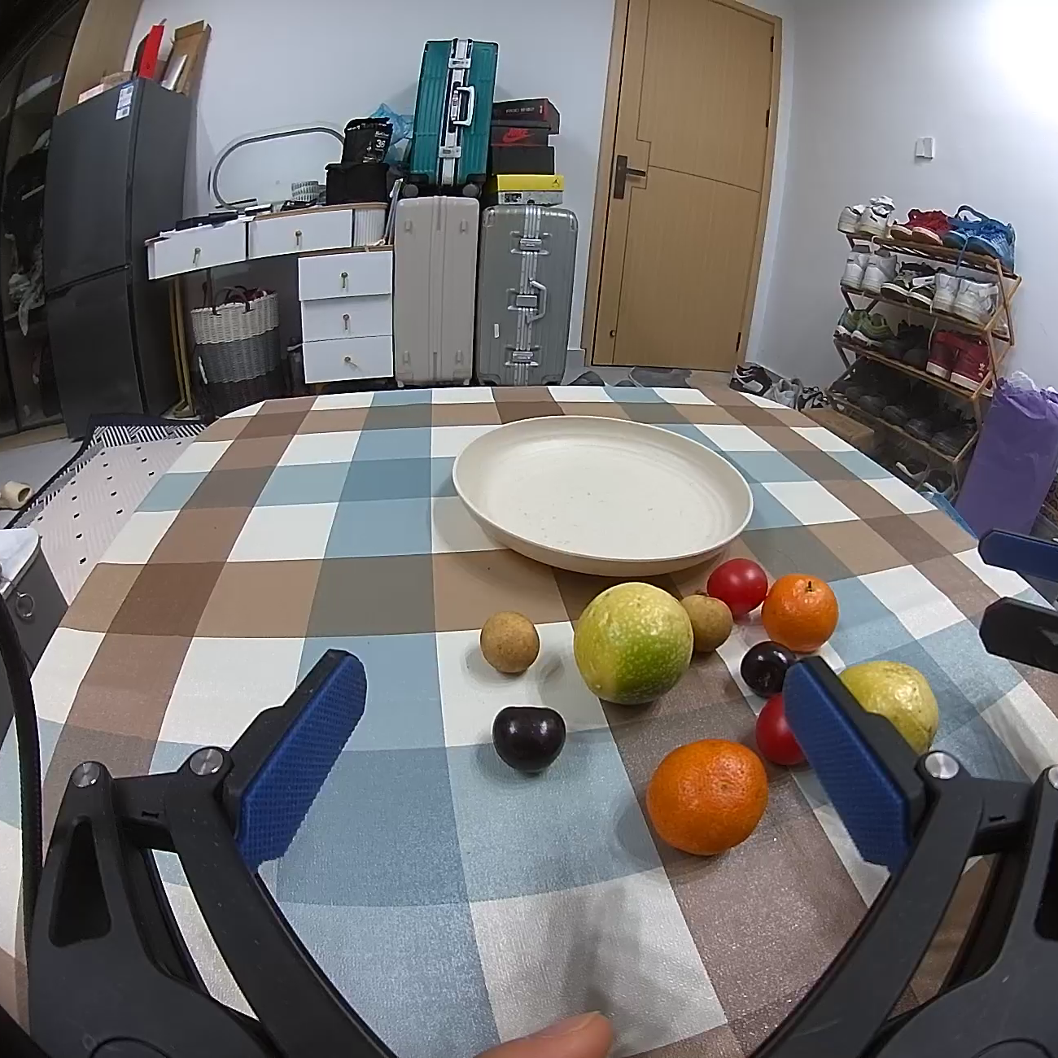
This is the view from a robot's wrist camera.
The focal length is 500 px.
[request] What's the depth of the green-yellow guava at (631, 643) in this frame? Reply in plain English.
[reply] Close to 20.5 cm.
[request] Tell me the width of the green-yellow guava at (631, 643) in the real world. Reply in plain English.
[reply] Best guess: 5.4 cm.
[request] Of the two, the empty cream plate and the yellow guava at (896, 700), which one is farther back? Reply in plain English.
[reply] It's the empty cream plate.
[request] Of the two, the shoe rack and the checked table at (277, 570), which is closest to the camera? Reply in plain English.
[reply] That would be the checked table.
